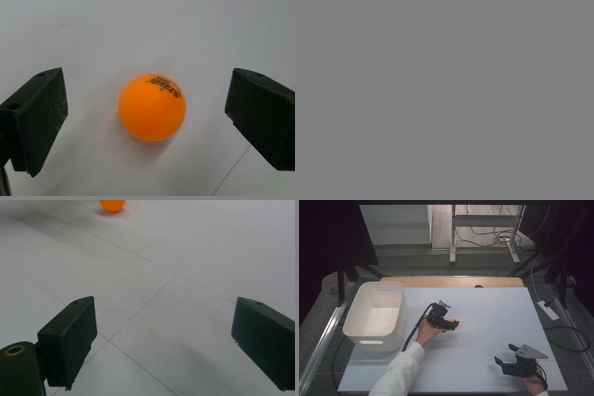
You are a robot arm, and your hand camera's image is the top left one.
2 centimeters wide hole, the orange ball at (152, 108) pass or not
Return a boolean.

false

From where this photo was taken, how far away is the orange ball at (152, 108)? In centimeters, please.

About 10.8 centimeters from the camera.

